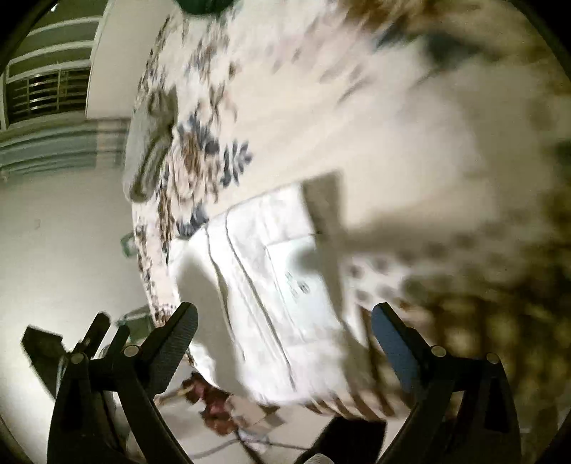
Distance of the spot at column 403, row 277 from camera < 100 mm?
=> no
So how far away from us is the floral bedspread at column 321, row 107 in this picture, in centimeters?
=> 16.3 cm
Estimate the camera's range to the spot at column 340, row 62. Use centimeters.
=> 14.1 cm
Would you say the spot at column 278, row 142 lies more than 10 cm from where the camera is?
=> yes
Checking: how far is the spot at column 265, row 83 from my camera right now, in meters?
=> 0.207 m
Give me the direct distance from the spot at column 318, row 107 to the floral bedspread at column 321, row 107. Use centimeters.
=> 0.3 cm
